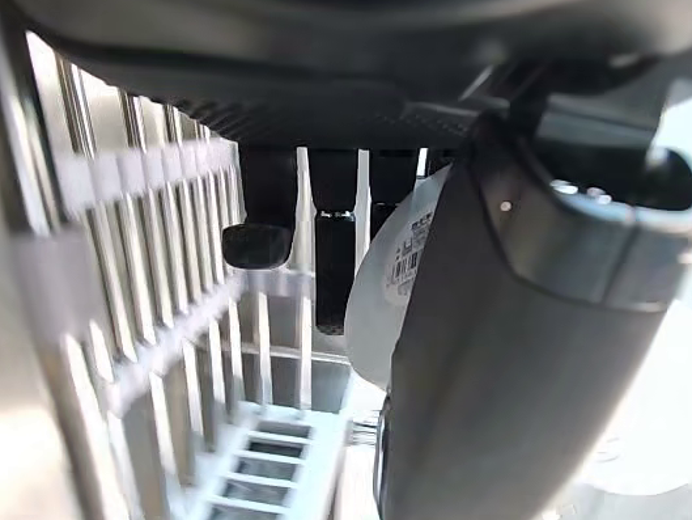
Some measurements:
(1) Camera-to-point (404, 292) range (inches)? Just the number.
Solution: 3.8
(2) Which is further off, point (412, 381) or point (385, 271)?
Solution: point (385, 271)
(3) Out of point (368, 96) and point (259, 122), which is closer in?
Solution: point (368, 96)
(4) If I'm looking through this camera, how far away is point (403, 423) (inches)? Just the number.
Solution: 2.8
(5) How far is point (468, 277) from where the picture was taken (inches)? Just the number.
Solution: 2.1
